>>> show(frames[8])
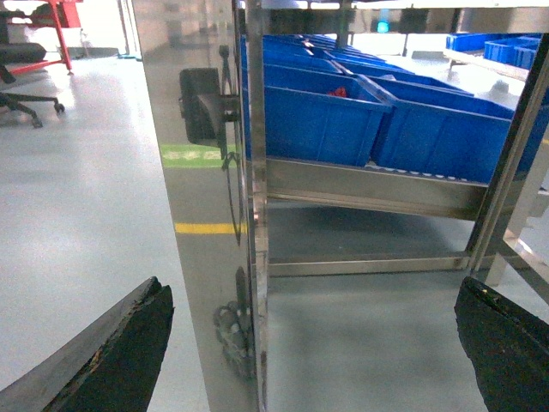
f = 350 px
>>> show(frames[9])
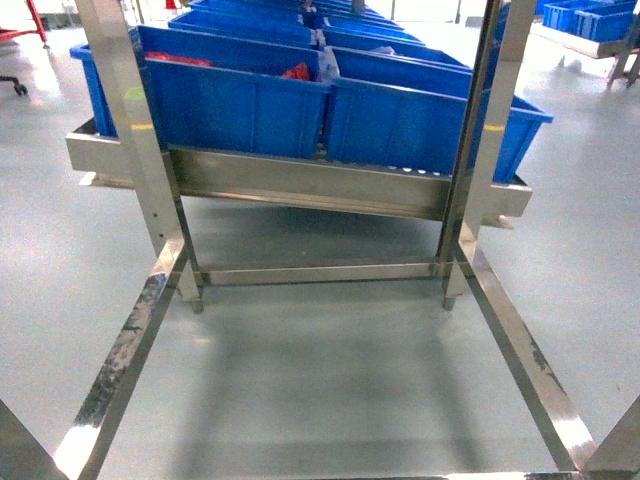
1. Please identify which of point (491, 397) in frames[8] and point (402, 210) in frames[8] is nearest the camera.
point (491, 397) in frames[8]
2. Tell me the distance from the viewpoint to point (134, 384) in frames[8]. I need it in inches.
about 3.2 in
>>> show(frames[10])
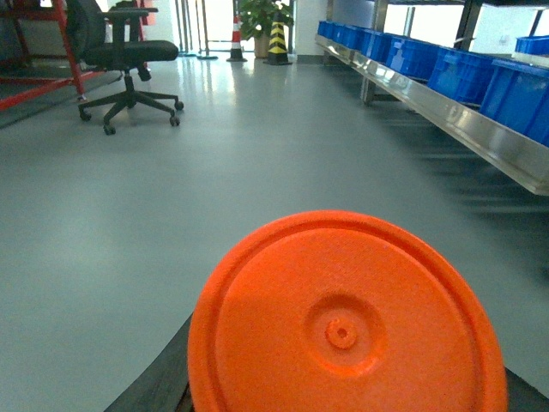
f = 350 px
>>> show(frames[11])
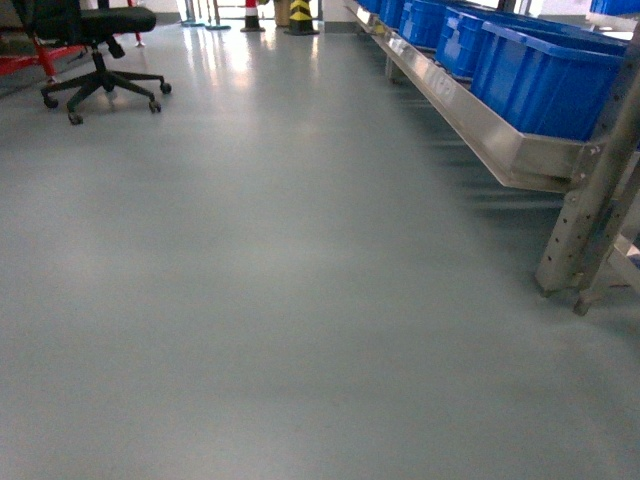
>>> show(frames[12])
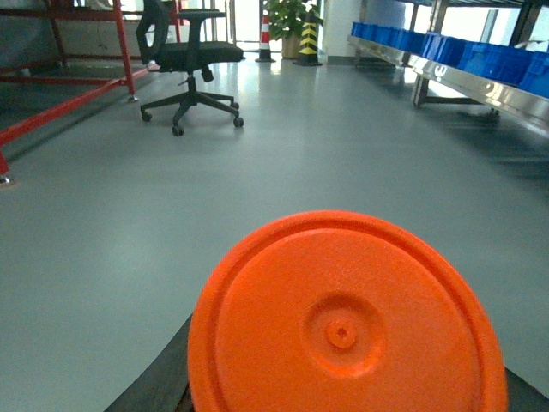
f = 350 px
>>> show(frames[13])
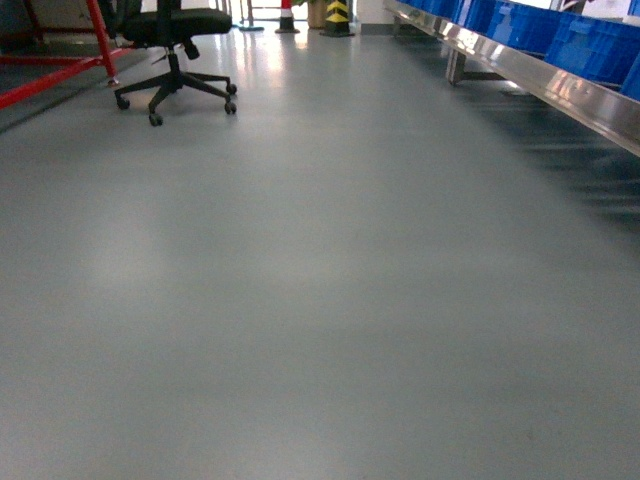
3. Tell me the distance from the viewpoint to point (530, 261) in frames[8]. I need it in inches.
about 28.6 in
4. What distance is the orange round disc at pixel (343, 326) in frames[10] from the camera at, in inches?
about 2.6 in
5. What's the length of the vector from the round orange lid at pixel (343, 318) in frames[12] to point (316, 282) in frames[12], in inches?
about 0.3 in
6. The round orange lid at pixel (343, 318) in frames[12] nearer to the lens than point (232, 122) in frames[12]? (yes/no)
yes
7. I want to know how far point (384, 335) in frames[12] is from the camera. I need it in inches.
about 2.6 in
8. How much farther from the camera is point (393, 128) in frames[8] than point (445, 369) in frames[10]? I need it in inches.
30.4 in
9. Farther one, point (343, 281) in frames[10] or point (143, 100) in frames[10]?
point (143, 100) in frames[10]
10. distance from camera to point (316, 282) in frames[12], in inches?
about 2.7 in
